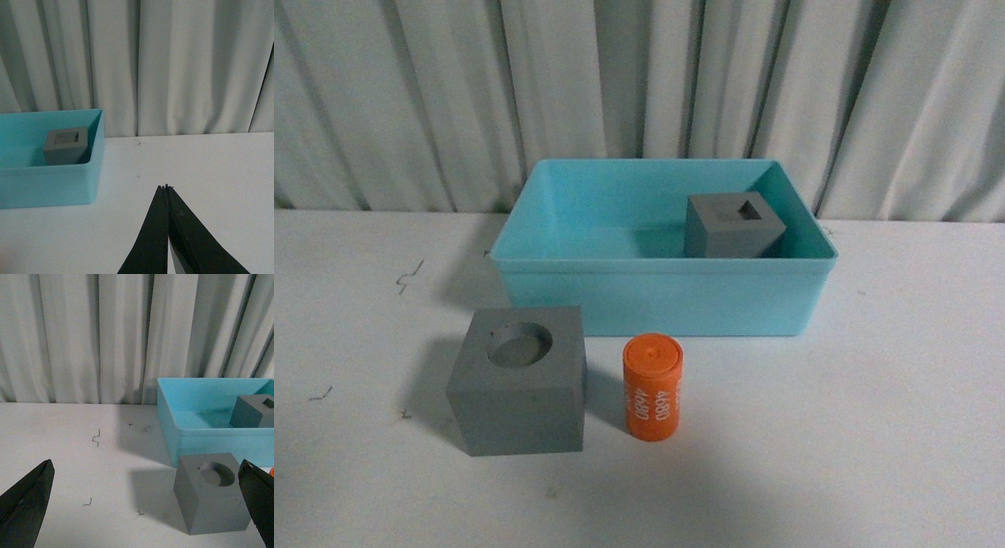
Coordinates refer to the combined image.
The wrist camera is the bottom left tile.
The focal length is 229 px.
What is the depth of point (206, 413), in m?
0.64
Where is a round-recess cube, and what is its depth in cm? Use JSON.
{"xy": [213, 499], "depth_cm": 30.0}
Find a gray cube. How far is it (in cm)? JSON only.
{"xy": [264, 411], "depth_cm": 49.3}
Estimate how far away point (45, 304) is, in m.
0.52
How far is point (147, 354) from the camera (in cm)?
58.4
